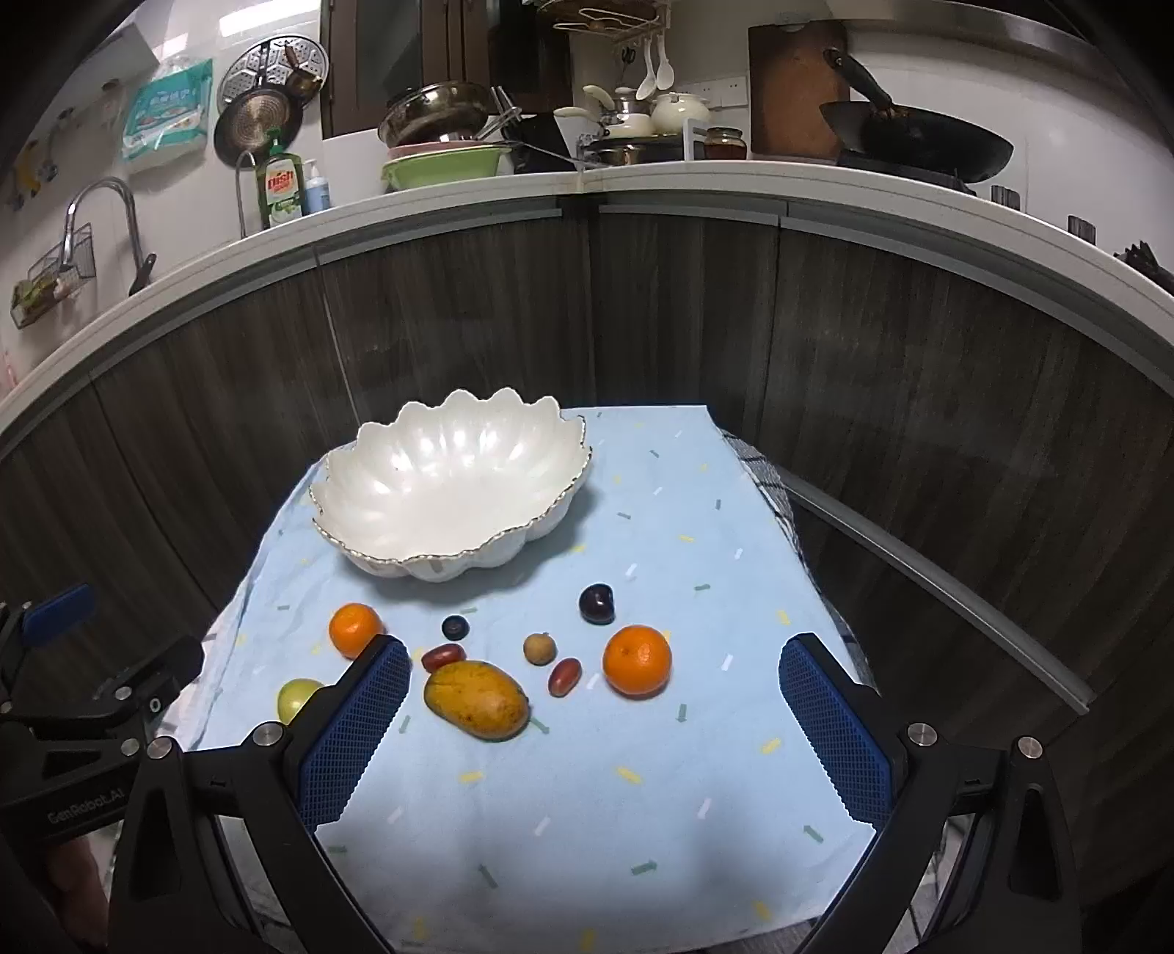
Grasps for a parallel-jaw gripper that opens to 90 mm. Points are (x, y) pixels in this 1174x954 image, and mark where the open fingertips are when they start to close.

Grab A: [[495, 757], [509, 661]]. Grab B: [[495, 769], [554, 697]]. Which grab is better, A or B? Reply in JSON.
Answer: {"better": "A", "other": "slips"}

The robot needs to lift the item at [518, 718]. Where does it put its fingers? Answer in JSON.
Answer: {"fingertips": [[449, 740], [508, 666]]}

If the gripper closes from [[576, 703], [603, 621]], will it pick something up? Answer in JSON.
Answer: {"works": false, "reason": "slips"}

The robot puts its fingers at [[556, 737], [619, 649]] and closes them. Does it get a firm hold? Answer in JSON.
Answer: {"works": false, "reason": "finger_hits_object"}

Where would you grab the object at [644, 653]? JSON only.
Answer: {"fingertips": [[589, 668], [685, 669]]}

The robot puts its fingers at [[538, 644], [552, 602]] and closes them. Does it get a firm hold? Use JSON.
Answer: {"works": false, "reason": "misses"}

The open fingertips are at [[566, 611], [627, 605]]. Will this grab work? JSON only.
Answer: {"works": true}

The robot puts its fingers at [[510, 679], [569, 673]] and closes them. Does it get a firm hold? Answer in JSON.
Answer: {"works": false, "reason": "misses"}

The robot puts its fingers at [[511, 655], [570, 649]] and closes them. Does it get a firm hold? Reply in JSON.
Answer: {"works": true}

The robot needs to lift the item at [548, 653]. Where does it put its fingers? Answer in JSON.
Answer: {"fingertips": [[512, 653], [569, 651]]}

